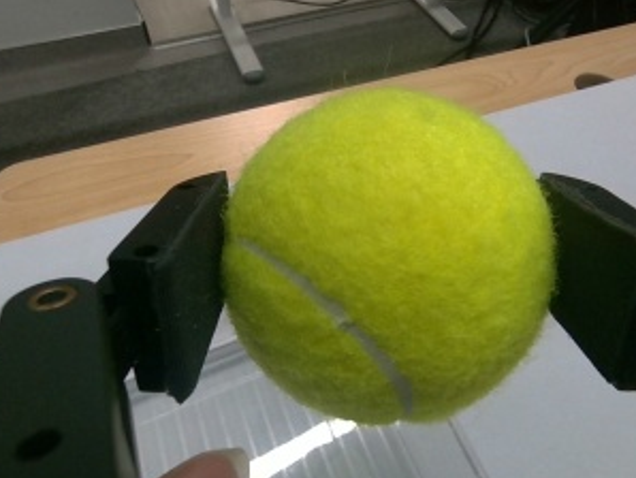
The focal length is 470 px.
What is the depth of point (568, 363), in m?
0.267
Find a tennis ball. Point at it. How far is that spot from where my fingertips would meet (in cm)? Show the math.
Where the fingertips would meet: pixel (372, 225), depth: about 10.8 cm
Tennis ball: pixel (387, 248), depth: about 7.9 cm
Ahead = object depth - fingertip depth = 7.9 - 10.8 = -2.9 cm
Right of the fingertips: about 0.1 cm
Down from the fingertips: about 0.5 cm
Total distance = sqrt(ahead^2 + right^2 + down^2) = sqrt((-2.9)^2 + 0.1^2 + 0.5^2) = 2.9 cm
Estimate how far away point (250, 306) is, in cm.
9.1
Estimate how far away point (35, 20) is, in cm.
143.3
